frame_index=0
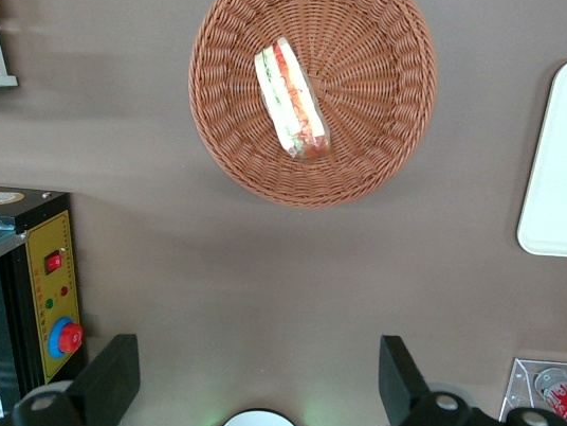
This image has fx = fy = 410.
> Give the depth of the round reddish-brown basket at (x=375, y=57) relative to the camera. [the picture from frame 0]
50.9cm
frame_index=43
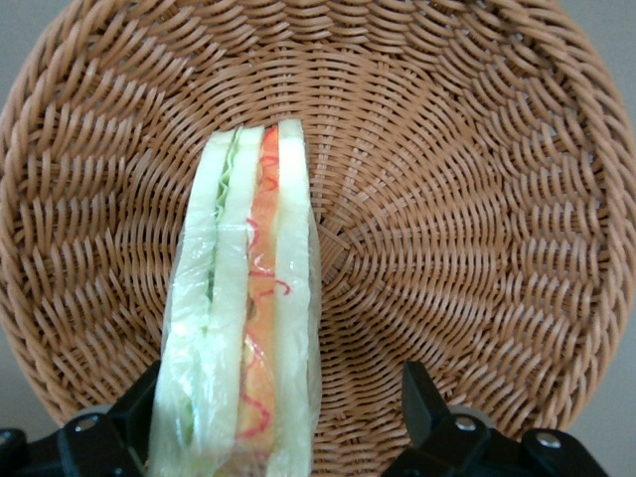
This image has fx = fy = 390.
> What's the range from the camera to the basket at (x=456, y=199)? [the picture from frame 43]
20.8cm
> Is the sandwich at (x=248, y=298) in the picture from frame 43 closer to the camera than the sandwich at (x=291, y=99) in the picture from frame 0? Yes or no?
yes
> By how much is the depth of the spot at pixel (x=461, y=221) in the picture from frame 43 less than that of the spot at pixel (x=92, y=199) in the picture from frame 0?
39.9cm
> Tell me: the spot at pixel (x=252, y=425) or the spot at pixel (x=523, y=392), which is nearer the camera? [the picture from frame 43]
the spot at pixel (x=252, y=425)
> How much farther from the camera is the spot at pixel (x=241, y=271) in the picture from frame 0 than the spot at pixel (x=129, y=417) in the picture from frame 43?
51.3cm
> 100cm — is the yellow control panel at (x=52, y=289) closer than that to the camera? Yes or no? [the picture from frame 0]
yes
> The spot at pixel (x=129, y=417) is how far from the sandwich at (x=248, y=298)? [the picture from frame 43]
5.0cm
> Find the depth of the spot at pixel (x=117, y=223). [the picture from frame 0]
61.8cm
